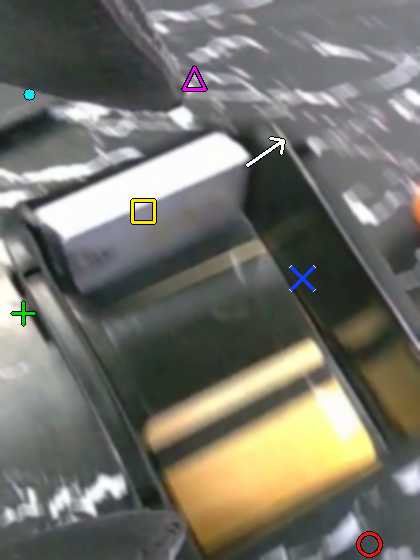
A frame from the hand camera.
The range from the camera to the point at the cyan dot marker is 35.5cm.
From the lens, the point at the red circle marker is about 28.6cm away.
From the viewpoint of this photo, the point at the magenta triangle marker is 37.2cm away.
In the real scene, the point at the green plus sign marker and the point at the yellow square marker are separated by 8.0cm, point to point.
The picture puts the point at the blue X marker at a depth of 30.9cm.
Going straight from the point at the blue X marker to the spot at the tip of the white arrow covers 6.7cm.
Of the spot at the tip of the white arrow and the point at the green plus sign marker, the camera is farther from the point at the green plus sign marker.
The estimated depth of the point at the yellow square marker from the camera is 28.2cm.
